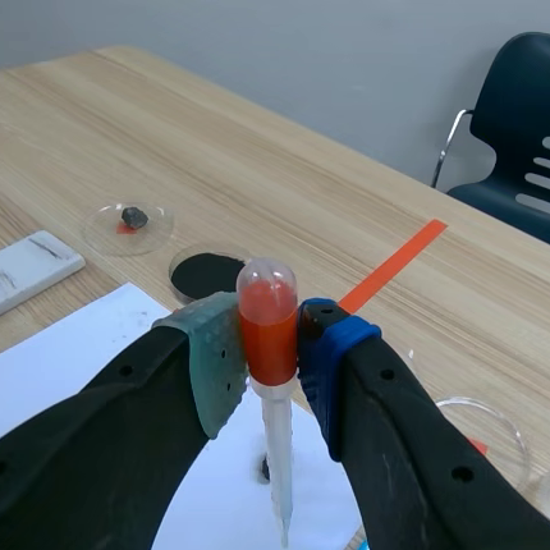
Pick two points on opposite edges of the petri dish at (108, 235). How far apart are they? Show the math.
Real size ≈ 9.1 cm
Opposite edges: (83, 228), (173, 228)
Size in pixels = 173 − 83 = 90 px
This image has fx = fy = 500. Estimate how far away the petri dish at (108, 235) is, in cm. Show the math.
Depth = focal length × real size ÷ size in pixels = 500 × 9.1 ÷ 90 = 50.6 cm
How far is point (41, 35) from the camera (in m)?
1.13
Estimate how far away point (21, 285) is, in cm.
43.8
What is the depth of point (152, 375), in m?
0.09
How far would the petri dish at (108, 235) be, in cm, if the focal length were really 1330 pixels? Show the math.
Depth = focal length × real size ÷ size in pixels = 1330 × 9.1 ÷ 90 = 134.5 cm
